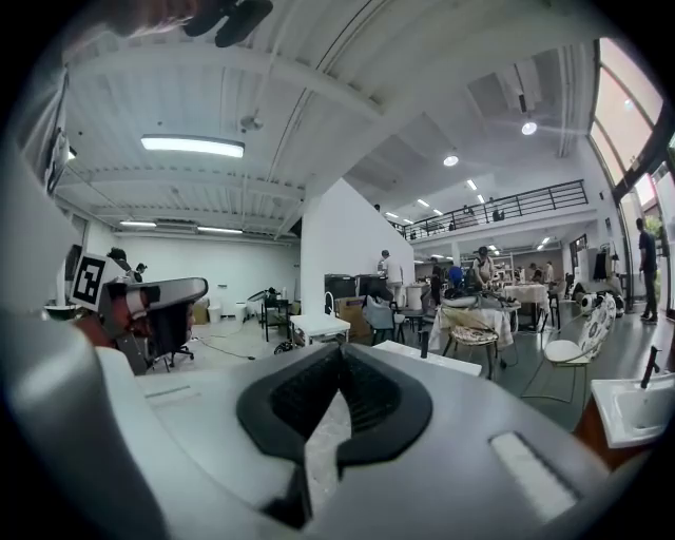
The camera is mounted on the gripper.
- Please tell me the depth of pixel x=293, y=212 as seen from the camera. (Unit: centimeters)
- 310 cm
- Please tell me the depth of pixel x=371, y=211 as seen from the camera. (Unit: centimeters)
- 425 cm
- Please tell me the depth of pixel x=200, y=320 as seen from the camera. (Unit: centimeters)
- 341 cm
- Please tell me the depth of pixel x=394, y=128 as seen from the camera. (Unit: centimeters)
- 115 cm
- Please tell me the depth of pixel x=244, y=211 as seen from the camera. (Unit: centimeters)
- 307 cm
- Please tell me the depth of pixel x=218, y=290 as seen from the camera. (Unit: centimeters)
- 426 cm
